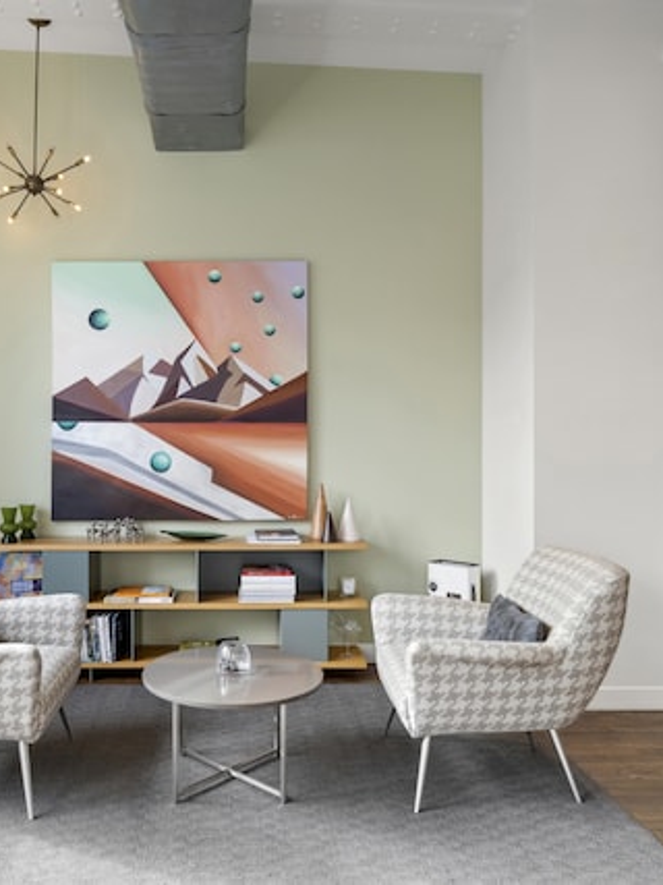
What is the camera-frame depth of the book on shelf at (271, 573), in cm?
417.2
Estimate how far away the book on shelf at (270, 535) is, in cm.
431.2
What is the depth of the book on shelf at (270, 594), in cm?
417.2
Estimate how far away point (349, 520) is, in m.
4.324
